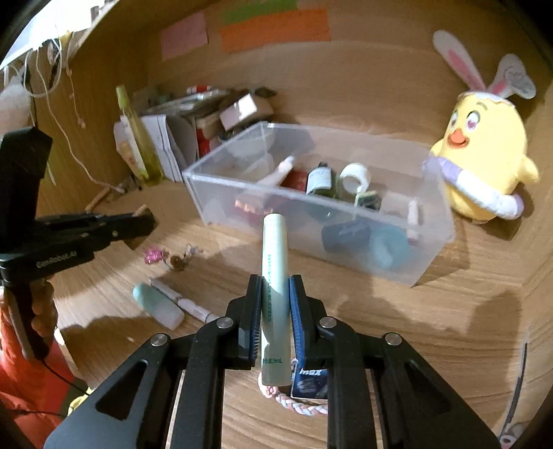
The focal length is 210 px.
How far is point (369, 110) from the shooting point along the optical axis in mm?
293

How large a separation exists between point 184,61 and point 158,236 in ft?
1.300

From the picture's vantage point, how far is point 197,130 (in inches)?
13.33

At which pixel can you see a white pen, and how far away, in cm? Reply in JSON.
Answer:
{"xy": [187, 304], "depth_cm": 17.4}

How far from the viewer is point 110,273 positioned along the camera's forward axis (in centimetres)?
22.5

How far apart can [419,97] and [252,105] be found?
0.279m

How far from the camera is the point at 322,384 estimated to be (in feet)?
0.385

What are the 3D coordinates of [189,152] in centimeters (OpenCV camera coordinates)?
(-14.9, -13.8, 34.6)

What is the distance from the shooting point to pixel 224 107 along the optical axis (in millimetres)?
309

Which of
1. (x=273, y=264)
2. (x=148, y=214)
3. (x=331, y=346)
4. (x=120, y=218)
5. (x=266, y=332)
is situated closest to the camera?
(x=331, y=346)

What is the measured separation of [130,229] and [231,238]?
11.8 cm

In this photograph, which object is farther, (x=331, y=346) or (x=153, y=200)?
(x=153, y=200)

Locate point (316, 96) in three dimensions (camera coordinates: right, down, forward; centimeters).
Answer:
(7.7, -23.3, 31.6)

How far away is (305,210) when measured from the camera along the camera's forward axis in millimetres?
167

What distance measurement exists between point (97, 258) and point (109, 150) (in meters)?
0.290

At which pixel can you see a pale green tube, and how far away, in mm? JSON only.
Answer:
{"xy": [274, 263], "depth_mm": 123}

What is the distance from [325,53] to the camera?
25.2 centimetres

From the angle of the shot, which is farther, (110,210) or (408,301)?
(110,210)

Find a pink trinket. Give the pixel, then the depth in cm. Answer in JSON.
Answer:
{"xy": [154, 255], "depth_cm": 24.0}

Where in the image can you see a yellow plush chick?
(484,158)

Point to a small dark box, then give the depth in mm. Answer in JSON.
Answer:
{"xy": [308, 382], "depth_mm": 121}

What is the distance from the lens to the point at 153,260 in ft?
0.766

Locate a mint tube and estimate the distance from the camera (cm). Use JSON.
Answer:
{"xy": [157, 306], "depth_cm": 17.2}
